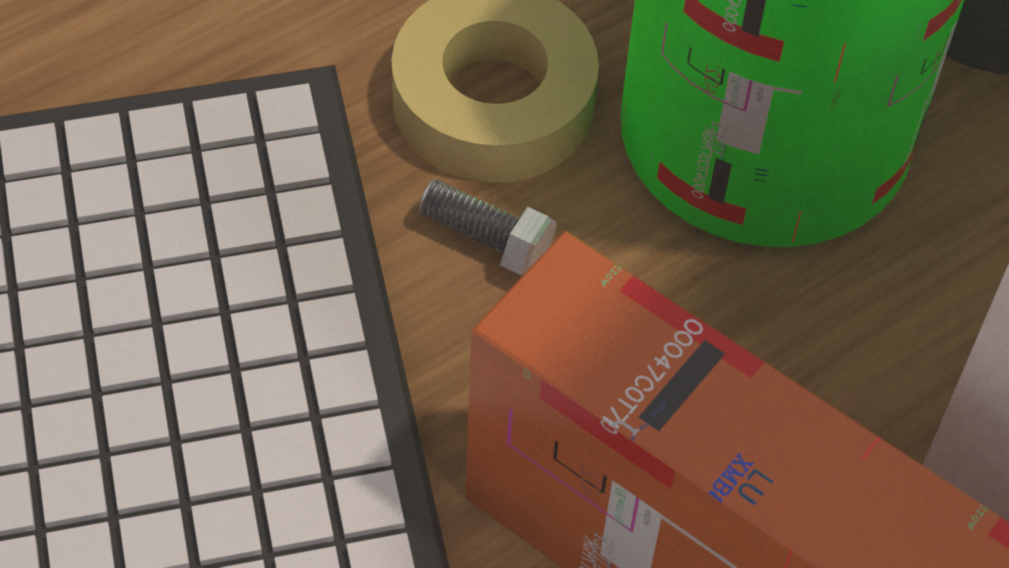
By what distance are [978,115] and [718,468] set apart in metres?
0.219

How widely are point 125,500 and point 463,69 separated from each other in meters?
0.183

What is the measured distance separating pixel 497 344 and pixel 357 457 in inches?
3.20

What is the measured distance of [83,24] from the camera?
2.167ft

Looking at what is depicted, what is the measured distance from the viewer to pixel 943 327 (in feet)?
2.001

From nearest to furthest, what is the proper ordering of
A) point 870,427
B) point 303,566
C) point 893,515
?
point 893,515
point 303,566
point 870,427

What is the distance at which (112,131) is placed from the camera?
617 millimetres

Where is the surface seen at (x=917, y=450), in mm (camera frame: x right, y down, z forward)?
(116, 47, 588)

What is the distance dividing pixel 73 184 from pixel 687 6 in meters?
0.187

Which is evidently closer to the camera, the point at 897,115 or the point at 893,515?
the point at 893,515

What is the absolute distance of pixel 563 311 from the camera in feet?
1.649

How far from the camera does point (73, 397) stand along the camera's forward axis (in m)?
0.572

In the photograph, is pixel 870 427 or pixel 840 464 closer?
pixel 840 464

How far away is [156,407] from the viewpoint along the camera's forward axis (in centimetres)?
56.8

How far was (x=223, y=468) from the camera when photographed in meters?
0.559

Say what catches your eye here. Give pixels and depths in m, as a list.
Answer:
- bolt [490,225]: 0.609 m

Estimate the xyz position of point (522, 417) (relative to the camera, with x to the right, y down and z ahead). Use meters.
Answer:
(0.005, 0.033, 0.515)

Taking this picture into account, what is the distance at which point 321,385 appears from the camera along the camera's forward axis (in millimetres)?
573
